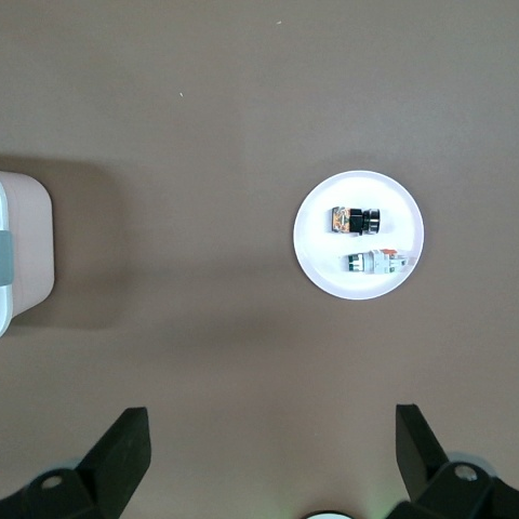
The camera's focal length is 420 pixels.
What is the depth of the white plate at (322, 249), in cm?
60.4
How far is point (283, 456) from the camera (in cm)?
67.4
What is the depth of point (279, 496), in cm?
68.7
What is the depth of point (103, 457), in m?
0.115
